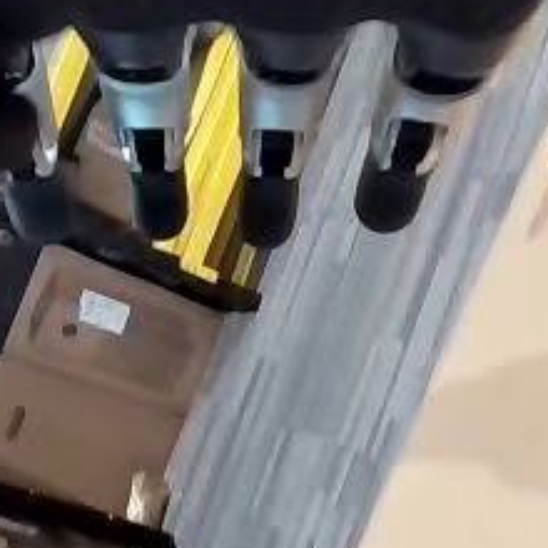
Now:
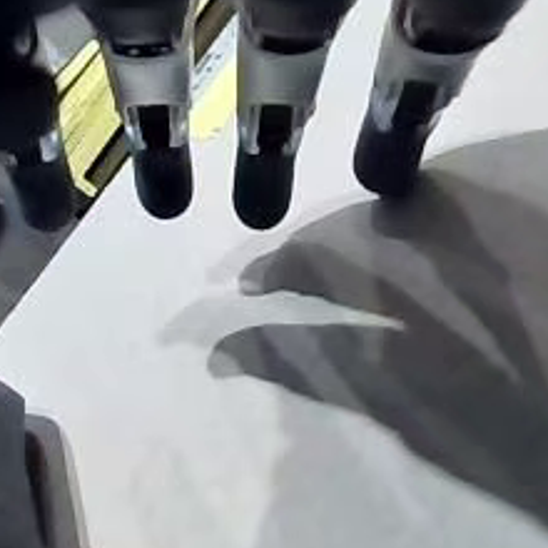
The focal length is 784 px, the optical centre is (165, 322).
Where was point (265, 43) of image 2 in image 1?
on the gripper
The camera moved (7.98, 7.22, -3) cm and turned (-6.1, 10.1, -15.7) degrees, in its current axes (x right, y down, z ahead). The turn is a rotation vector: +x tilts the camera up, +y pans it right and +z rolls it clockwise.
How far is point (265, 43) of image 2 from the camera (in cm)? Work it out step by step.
Match in image 1: it moves with the camera, so can't triangulate
Depth ≈ 12.8 cm
